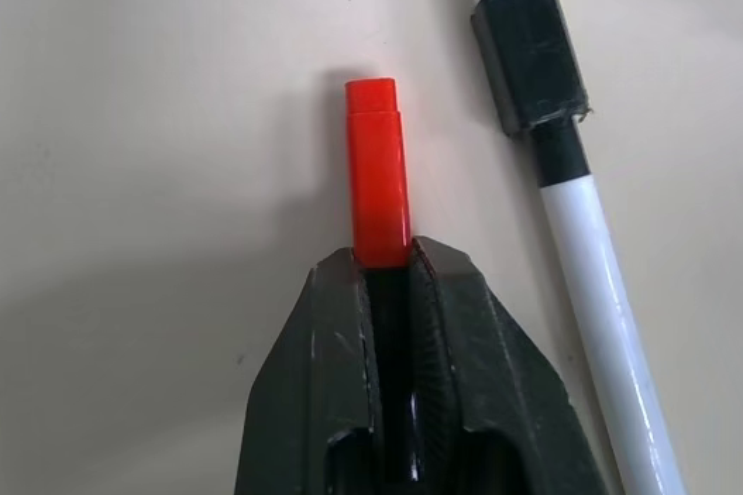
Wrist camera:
> If the red-capped marker at pixel [377, 171] should be pushed away from the white marker at pixel [597, 296], do the fingers go on its right or left side in the camera image?
right
> Which is nearer the left edge of the frame, the red-capped marker at pixel [377, 171] or the white marker at pixel [597, 296]?
the red-capped marker
> Were the photo printed and hung upside down on a wall, which of the red-capped marker at pixel [377, 171] or the white marker at pixel [597, 296] would be seen nearer the ceiling?
the white marker
